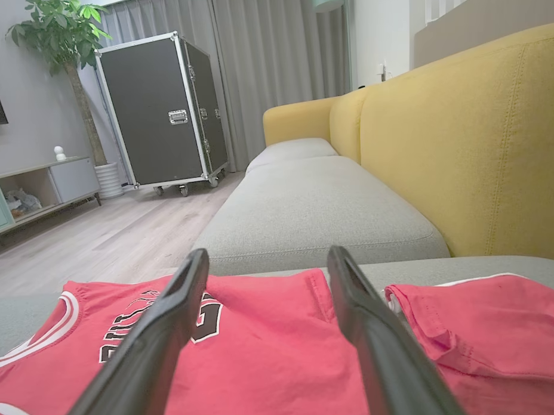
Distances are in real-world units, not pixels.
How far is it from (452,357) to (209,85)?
10.751ft

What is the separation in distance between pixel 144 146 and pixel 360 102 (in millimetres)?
1881

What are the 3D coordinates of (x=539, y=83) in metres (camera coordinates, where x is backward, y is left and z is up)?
(-0.447, -0.386, 0.182)

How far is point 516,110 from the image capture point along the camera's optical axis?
1.524ft

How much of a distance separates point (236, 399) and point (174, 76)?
2.616 meters

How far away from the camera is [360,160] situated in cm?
159.5

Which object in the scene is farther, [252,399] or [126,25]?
[126,25]

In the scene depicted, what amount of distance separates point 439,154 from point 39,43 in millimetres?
3397

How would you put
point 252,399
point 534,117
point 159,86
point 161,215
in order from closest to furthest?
point 252,399
point 534,117
point 161,215
point 159,86

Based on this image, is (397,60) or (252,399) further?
(397,60)

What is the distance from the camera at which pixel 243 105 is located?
3.494m

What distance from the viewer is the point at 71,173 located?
247.7cm

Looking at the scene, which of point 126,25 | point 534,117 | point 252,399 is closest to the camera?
point 252,399

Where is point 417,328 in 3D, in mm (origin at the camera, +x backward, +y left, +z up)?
(-236, -115, -99)

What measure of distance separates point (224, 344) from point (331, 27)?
12.040 ft

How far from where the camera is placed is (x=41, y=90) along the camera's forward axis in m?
2.682

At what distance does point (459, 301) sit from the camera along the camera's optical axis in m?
0.246

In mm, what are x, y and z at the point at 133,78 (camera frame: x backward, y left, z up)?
(-2412, 1165, 1047)

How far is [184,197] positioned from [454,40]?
7.245 feet

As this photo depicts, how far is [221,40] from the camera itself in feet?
10.937

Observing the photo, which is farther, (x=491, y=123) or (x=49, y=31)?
(x=49, y=31)

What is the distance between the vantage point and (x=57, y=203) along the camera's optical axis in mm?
2334

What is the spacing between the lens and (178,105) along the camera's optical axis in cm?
246.3
